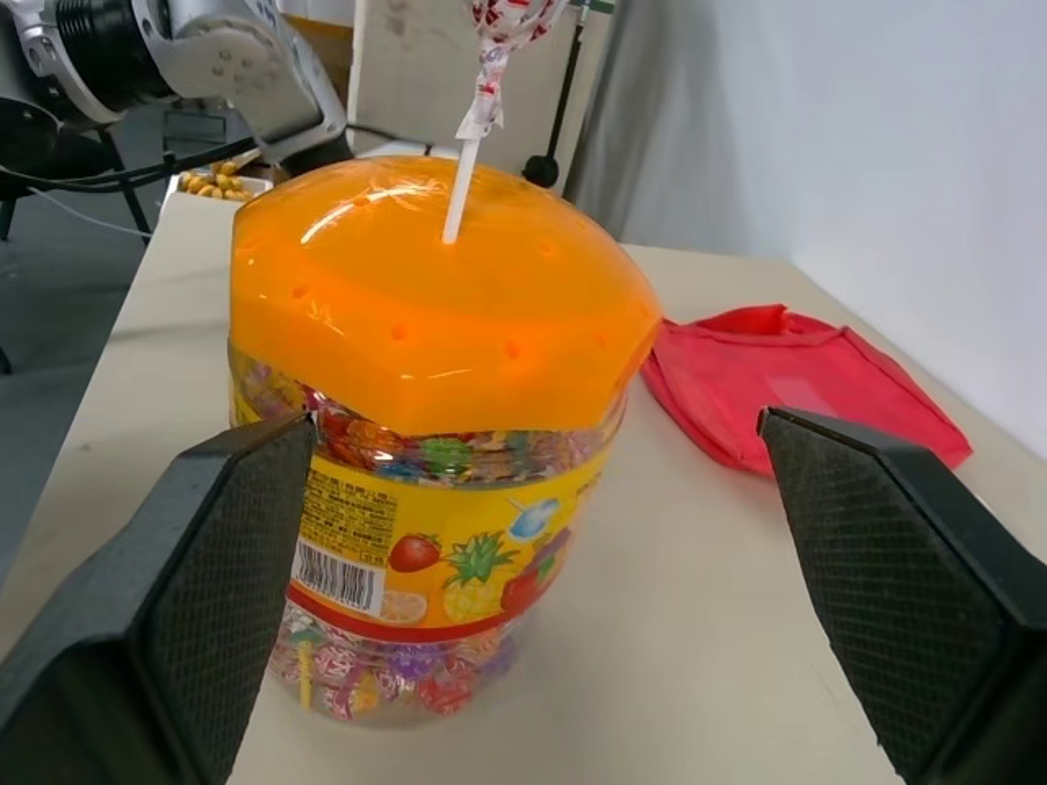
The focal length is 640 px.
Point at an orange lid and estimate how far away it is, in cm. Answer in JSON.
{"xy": [517, 327], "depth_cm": 16.4}
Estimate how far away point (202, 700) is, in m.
0.063
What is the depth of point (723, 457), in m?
0.445
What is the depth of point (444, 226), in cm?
17.7
